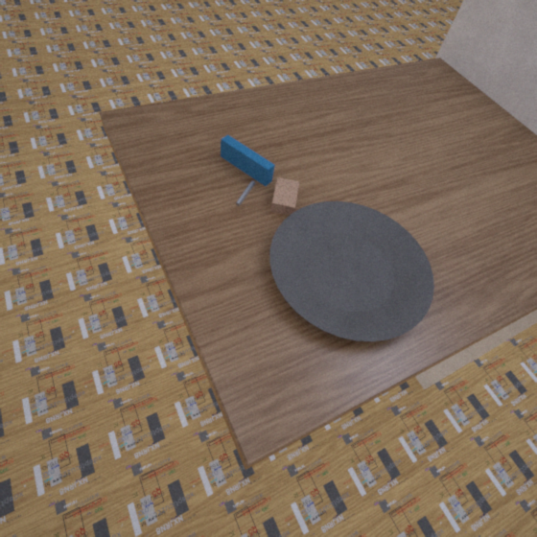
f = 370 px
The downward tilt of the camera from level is 56 degrees.
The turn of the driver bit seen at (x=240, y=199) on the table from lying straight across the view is 66 degrees.
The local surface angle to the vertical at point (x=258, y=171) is 1 degree.
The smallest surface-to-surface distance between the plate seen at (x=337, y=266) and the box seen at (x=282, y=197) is 0.6 centimetres.
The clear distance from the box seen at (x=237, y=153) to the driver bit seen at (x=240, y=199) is 0.8 centimetres.
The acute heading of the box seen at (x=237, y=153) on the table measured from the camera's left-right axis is 38 degrees.
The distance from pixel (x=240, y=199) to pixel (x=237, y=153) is 7.9 centimetres.
